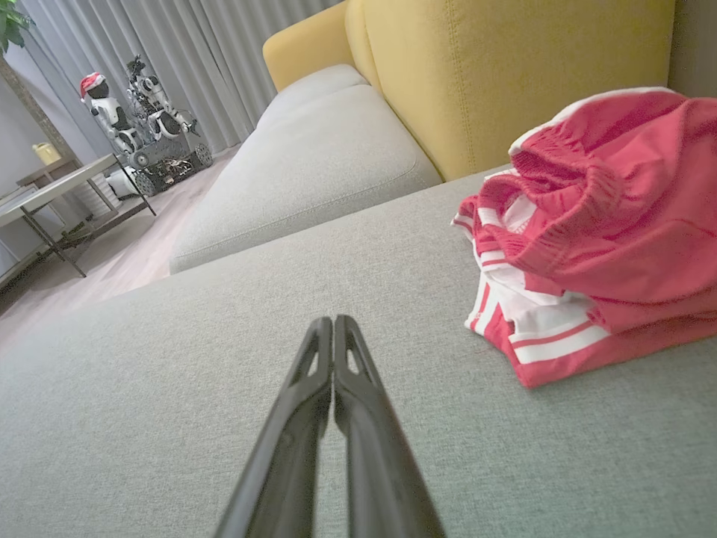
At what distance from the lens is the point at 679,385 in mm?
184

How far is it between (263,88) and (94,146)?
5.928ft

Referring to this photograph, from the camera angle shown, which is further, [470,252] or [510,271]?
[470,252]

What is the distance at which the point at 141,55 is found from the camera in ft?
10.585

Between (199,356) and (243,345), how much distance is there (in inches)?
1.75

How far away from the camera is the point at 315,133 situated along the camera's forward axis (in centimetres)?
94.2

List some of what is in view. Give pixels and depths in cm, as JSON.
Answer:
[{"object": "side table", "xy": [66, 186], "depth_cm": 186.7}]

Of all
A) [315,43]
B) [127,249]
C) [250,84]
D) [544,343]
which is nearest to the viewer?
[544,343]

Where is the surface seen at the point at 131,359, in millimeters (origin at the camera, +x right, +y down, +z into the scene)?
(-230, 91, 348)

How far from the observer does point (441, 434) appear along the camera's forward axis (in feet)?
0.647

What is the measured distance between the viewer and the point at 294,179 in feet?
2.392

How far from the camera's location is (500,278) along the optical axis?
257 millimetres

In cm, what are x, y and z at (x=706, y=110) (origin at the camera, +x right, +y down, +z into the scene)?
(17.8, -8.1, 19.9)

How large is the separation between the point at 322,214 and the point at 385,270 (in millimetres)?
361

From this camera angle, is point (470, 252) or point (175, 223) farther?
point (175, 223)

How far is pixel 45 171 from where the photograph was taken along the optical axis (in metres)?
2.462

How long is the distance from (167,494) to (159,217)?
250.8 centimetres

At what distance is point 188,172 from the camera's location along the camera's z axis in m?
3.168
